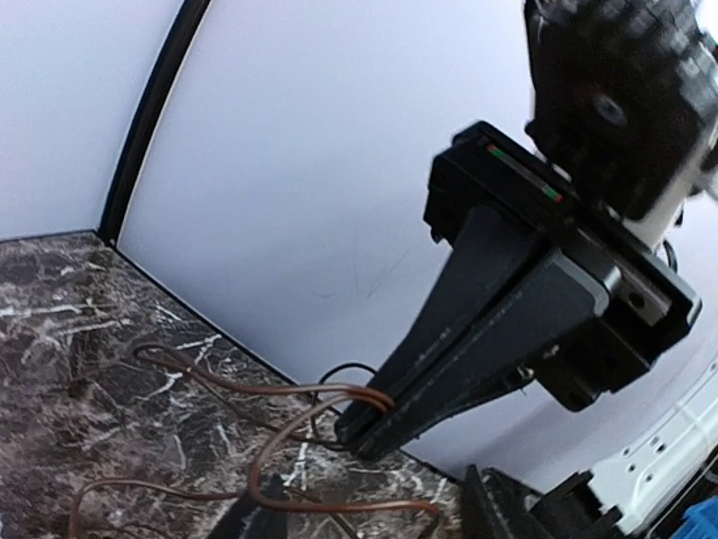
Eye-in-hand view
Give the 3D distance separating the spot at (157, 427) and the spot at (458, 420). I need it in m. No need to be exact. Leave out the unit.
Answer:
0.38
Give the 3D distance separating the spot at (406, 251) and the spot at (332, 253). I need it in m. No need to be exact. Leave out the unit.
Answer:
0.10
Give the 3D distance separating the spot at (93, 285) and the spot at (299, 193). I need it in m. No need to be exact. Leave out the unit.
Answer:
0.31
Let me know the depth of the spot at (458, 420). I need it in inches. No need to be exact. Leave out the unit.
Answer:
23
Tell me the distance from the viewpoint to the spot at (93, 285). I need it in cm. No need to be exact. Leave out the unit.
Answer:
52
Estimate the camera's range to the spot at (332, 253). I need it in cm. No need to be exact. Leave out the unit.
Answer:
60
